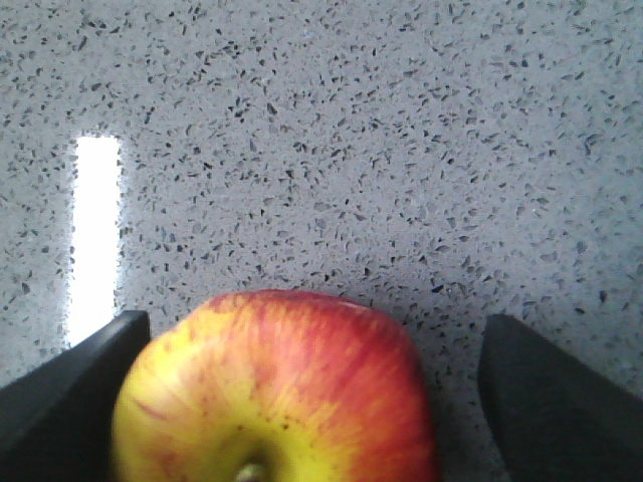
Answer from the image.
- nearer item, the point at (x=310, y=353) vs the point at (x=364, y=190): The point at (x=310, y=353).
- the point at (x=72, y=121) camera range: 16.4 cm.
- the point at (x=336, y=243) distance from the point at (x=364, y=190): 1.8 cm.
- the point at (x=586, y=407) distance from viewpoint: 7.1 cm.
